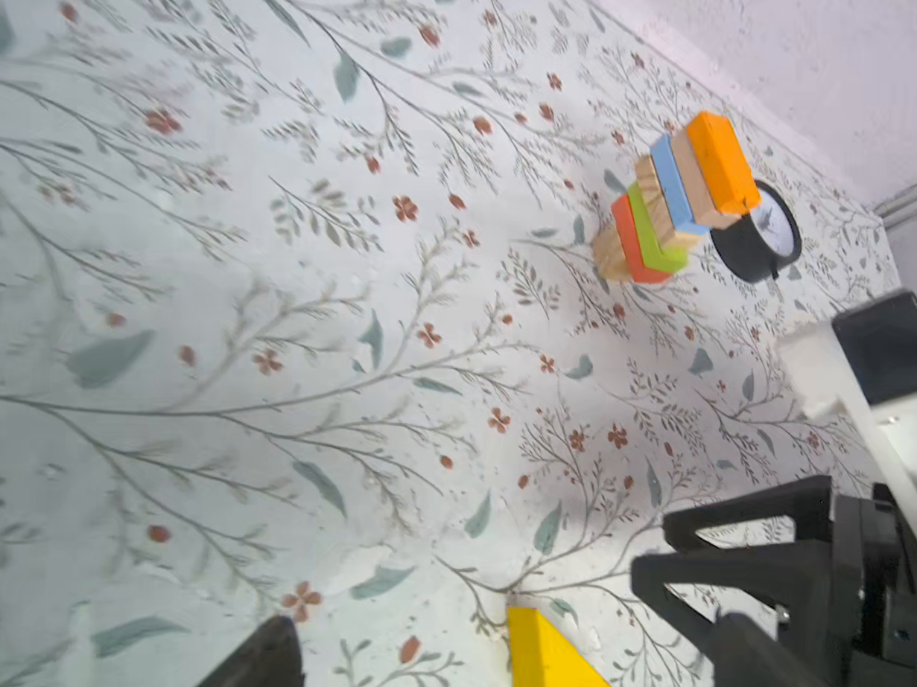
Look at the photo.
In which lateral direction, left or right, does the orange block at 725,167 sit relative to the gripper? Right.
How far should the end effector advance along its axis to be level with the orange block at 725,167? (Unit: inches) 9.8 in.
